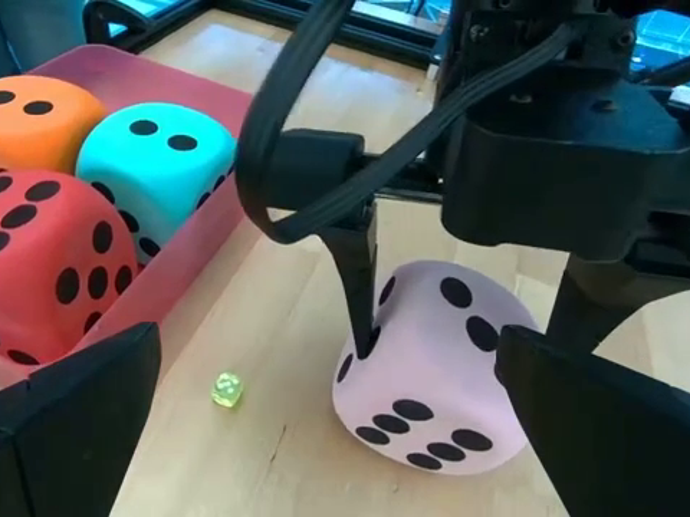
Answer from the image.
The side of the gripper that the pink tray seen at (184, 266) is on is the left.
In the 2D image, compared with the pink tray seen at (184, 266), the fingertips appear lower.
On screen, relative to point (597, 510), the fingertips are higher.
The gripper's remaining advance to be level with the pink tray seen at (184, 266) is 170 millimeters.
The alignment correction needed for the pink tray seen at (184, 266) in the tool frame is 70 millimeters left and 43 millimeters down.
